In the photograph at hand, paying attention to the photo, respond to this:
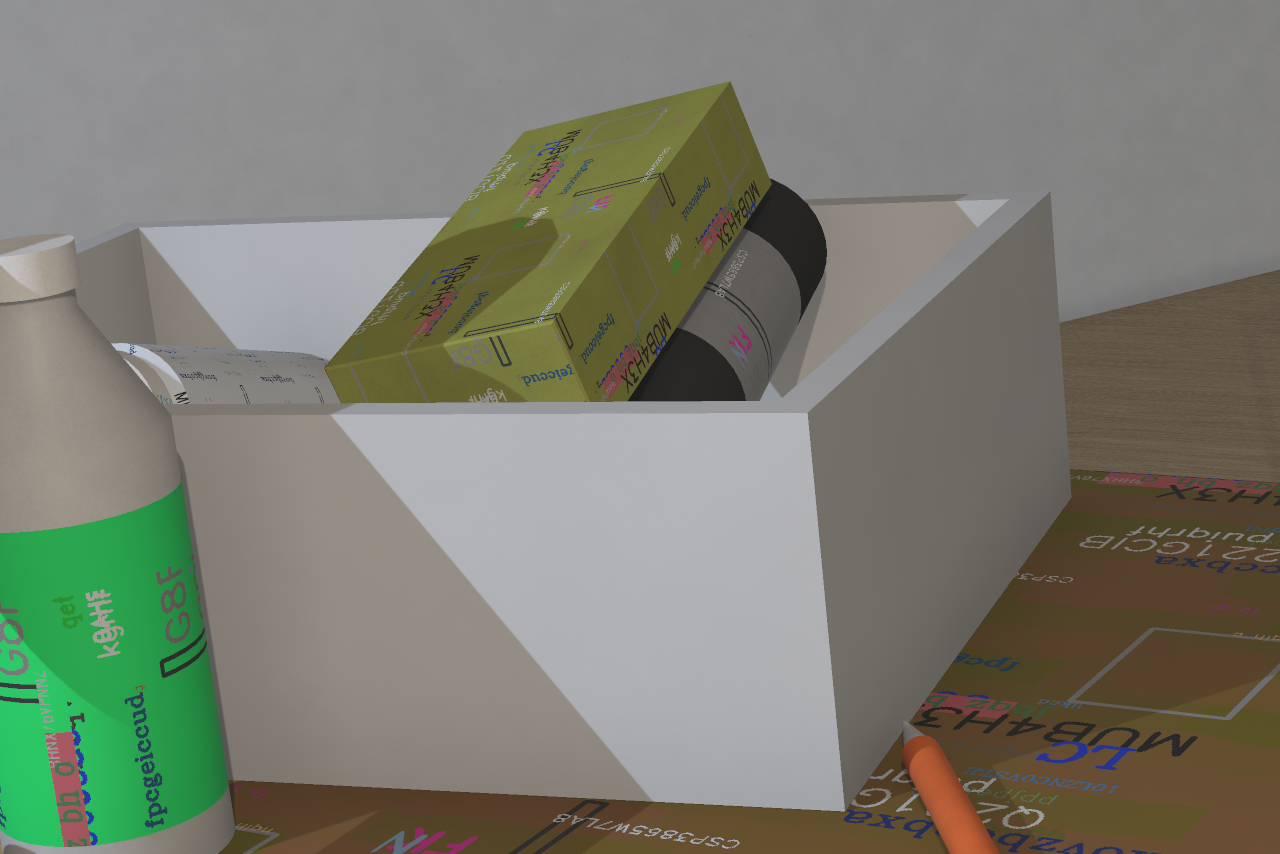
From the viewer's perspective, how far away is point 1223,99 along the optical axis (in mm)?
4154

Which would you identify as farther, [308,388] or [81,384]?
[308,388]

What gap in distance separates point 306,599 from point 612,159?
8.20 inches

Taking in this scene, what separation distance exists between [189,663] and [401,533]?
0.074 metres

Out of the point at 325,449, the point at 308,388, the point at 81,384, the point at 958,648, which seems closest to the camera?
the point at 81,384

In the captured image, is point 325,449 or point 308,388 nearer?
point 325,449

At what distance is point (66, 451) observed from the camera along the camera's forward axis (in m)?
0.781

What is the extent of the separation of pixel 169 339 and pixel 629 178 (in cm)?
31.4

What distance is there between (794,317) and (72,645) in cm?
32.2

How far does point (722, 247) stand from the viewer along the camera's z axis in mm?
973

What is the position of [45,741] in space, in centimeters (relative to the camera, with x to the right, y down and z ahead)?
(-17.0, 9.0, 80.0)

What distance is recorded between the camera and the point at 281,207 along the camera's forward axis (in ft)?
11.456

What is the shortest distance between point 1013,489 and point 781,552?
221 millimetres

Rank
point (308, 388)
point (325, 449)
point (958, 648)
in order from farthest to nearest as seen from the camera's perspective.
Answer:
point (308, 388) > point (958, 648) > point (325, 449)

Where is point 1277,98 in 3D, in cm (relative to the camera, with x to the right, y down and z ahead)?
(95.5, -49.2, 420.1)

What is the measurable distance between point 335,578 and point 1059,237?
3.299m

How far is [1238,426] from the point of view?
347.7 cm

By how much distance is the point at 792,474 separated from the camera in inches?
31.00

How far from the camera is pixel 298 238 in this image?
3.787ft

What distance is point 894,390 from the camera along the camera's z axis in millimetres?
859

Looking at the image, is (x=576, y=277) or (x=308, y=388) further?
(x=308, y=388)

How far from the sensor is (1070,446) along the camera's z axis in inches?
136.63

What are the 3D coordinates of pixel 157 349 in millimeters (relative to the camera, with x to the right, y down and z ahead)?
(-180, -29, 1049)
